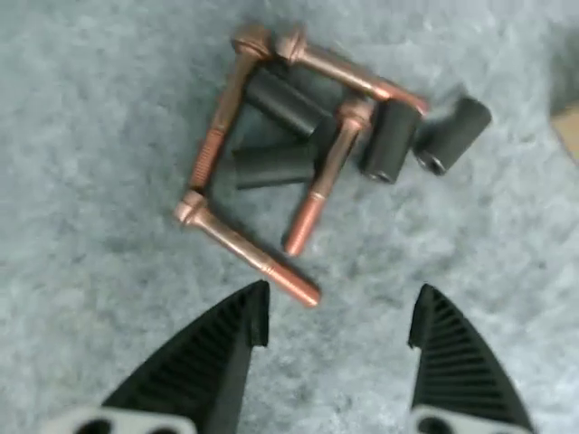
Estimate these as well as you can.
Calculate the distance from point column 562, row 59 to point column 156, row 169. Give it in inches. 8.0
Estimate the distance between the camera and point column 518, row 222. Give it in inches. 7.6
How far is it from point column 302, row 306 over to point column 403, row 183 (inches)? 2.9
